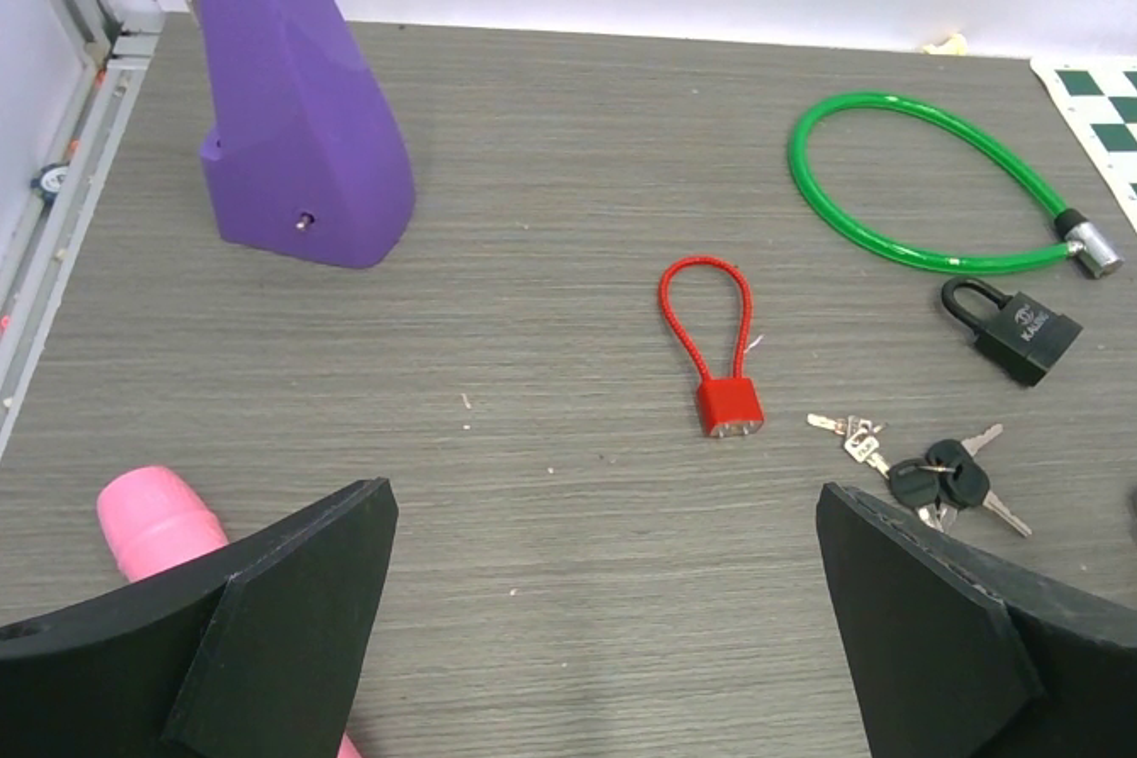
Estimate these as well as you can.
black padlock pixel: 1019,331
